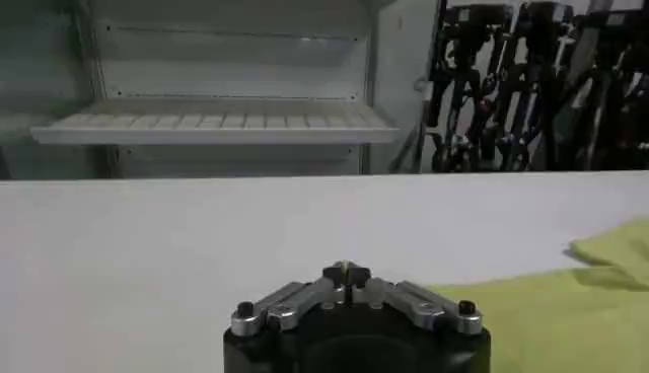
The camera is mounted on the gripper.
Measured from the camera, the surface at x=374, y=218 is 37 cm away.
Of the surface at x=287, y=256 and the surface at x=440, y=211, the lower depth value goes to the surface at x=287, y=256.
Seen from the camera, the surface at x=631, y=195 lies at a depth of 46 cm.
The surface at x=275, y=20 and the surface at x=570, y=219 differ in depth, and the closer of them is the surface at x=570, y=219.
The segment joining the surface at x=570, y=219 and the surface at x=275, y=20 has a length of 100 cm.
